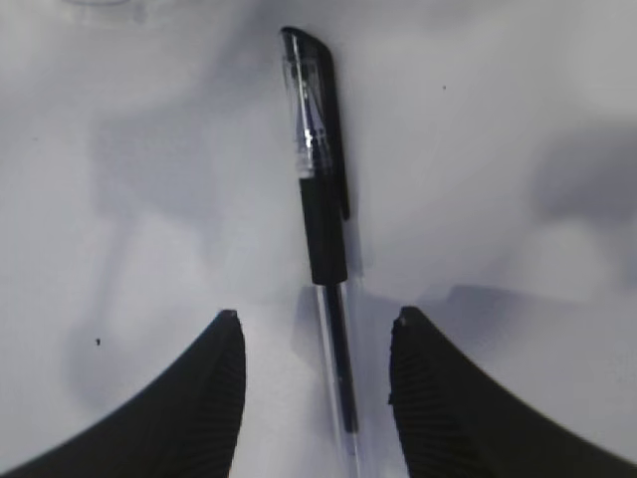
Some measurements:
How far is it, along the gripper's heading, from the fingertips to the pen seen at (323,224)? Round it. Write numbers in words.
two centimetres
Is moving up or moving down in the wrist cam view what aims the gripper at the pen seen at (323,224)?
up
